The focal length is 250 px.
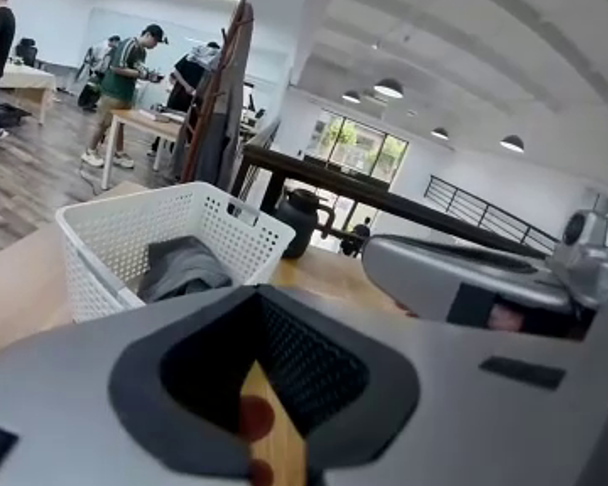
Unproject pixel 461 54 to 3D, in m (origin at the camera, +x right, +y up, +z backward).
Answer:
(3.198, 3.232, -3.691)

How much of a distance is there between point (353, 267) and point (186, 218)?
23.99 inches

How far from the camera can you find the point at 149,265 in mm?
454

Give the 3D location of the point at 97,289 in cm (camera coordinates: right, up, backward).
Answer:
(-23.7, -7.1, -25.1)

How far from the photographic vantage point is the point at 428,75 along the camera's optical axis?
192.59 inches

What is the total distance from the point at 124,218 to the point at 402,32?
213.01 inches

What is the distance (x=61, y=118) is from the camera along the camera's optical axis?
243.8 cm

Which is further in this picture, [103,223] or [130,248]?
[130,248]

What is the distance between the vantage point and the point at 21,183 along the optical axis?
1.252m

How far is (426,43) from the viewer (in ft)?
12.129

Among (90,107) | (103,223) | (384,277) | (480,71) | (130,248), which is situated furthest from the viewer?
(480,71)

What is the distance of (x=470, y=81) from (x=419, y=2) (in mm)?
2704

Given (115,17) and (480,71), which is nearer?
(115,17)

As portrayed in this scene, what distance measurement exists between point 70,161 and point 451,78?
7.110 metres

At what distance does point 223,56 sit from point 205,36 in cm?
426.7

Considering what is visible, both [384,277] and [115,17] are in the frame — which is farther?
[115,17]

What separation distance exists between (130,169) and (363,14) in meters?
4.617

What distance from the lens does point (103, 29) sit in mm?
2860

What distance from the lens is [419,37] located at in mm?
3605

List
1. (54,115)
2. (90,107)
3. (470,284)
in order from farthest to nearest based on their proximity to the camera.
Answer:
(90,107) → (54,115) → (470,284)

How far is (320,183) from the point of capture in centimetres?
96.6

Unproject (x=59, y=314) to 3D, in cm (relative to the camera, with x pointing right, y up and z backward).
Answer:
(-38.3, -15.1, -31.7)

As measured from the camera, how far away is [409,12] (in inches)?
117.44
